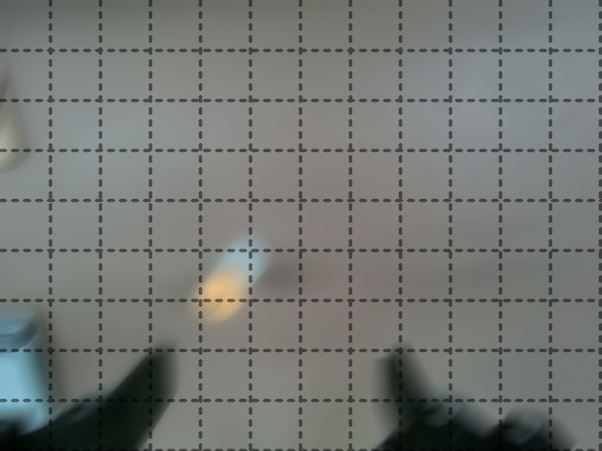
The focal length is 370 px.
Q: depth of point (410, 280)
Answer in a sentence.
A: In camera coordinates, point (410, 280) has a depth of 58.5 centimeters.
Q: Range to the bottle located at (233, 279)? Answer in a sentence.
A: As far as I can tell, the bottle located at (233, 279) is 42.6 centimeters from the camera.
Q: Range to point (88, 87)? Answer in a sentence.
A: Point (88, 87) is at a depth of 53.7 centimeters.
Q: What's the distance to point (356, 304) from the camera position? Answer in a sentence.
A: Looking through the camera, point (356, 304) is about 59.3 centimeters away.
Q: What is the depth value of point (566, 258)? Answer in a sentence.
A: The distance between the camera and point (566, 258) comes out to 57.8 centimeters.
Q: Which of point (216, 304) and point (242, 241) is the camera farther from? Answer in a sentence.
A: In this photo, of point (216, 304) and point (242, 241), the more distant one is point (242, 241).
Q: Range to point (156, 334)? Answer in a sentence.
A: The range from the camera to point (156, 334) is 60.4 centimeters.
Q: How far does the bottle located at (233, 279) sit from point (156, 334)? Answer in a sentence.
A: A straight line from point (156, 334) to the bottle located at (233, 279) would be 26.9 centimeters long.
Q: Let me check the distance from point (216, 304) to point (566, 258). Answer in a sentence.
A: The straight-line distance between point (216, 304) and point (566, 258) is 54.7 centimeters.
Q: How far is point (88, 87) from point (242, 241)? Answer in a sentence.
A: The vector from point (88, 87) to point (242, 241) has a length of 32.3 centimeters.
